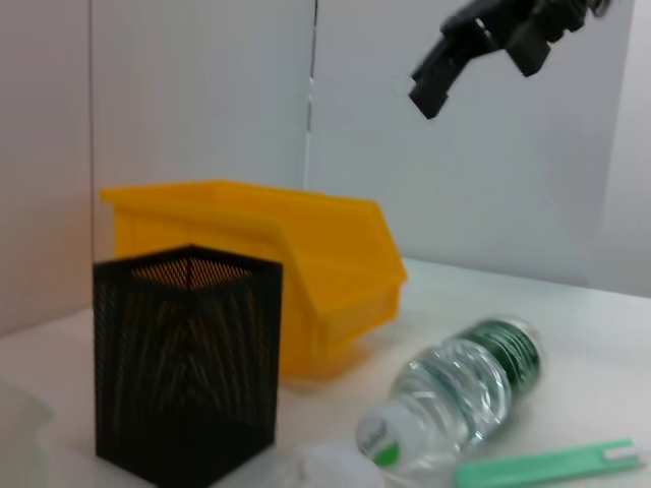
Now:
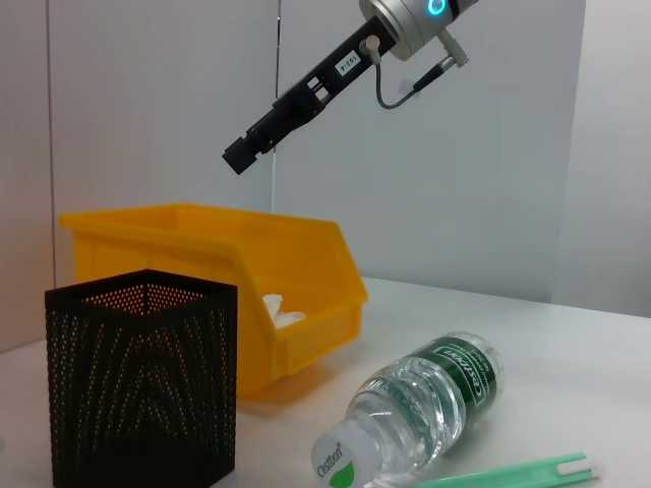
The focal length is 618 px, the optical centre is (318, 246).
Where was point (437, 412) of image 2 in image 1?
[482, 395]
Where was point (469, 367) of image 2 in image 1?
[515, 351]
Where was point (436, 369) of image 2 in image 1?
[482, 352]
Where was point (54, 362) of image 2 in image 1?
[99, 333]
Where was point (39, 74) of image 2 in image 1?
[81, 48]
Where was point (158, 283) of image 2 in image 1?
[201, 258]
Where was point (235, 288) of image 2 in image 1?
[280, 265]
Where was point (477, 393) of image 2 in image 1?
[522, 377]
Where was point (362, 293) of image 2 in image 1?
[402, 273]
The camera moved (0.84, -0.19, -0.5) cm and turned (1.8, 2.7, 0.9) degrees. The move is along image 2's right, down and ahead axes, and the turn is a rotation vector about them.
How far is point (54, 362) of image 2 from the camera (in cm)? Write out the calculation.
In image 1: (99, 333)
Lens distortion: small
With the camera's turn undone = (99, 333) rotated by (-1.8, -2.7, -0.9) degrees = (66, 358)
Parallax in x = 66 − 54 = 12 px
Pixels from centre = 66 − 318 = -252 px
Depth = (focal length × move right − pixels from centre × move ahead) ÷ parallax = (618 × 0.84 − (-252) × (-0.5)) ÷ 12 = (519.12 − 126) ÷ 12 = 393.12 ÷ 12 = 32.8 cm
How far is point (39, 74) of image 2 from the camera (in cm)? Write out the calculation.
In image 1: (81, 48)
Lens distortion: small
With the camera's turn undone = (81, 48) rotated by (-1.8, -2.7, -0.9) degrees = (46, 70)
Parallax in x = 46 − 39 = 7 px, too small to triangulate
Depth ≈ 52.8 cm
